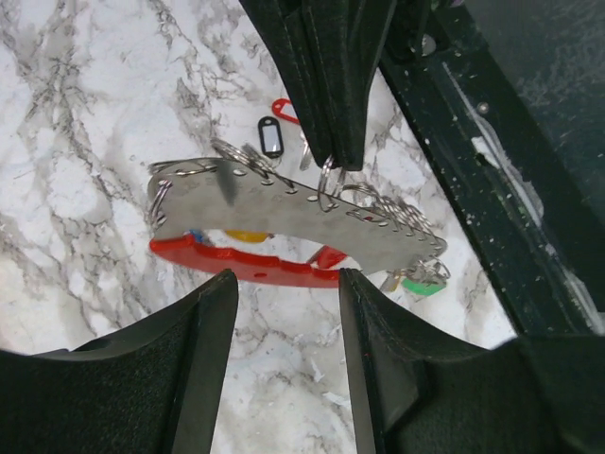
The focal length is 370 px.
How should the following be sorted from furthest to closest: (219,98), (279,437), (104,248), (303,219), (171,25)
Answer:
1. (171,25)
2. (219,98)
3. (104,248)
4. (279,437)
5. (303,219)

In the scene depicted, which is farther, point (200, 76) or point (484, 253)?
point (200, 76)

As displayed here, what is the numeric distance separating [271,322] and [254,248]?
0.221ft

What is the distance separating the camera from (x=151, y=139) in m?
0.363

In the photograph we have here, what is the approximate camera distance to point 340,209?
0.137 m

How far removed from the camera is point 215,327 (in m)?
0.109

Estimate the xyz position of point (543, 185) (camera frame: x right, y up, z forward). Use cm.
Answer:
(23.7, 4.6, 36.7)

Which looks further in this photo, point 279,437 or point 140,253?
point 140,253

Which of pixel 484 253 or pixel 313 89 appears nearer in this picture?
pixel 313 89

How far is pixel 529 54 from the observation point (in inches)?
16.43

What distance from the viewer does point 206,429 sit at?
0.101 metres

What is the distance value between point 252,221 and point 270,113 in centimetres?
27.2

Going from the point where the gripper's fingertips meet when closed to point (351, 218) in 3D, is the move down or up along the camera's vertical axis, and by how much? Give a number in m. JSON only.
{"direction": "up", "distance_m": 0.024}

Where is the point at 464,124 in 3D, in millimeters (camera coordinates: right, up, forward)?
(166, 113, 386)

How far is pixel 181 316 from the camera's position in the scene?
0.305 ft

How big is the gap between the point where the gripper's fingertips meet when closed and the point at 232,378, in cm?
18.9

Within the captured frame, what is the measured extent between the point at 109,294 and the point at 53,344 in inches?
2.24

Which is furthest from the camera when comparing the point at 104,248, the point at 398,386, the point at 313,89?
the point at 104,248

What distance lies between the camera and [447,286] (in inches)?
13.09

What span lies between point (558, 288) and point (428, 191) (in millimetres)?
146

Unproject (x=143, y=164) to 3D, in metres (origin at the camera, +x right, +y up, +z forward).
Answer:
(-0.157, 0.065, 0.354)

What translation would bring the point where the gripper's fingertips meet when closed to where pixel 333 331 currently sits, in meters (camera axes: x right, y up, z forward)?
(0.030, -0.066, 0.166)

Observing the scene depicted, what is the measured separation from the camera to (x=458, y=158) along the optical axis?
1.226ft

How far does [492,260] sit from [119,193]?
35.4 centimetres

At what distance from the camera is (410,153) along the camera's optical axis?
1.220 ft

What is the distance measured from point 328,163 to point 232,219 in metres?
0.039

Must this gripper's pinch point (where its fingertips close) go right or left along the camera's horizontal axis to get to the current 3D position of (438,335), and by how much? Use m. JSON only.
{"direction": "right", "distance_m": 0.036}
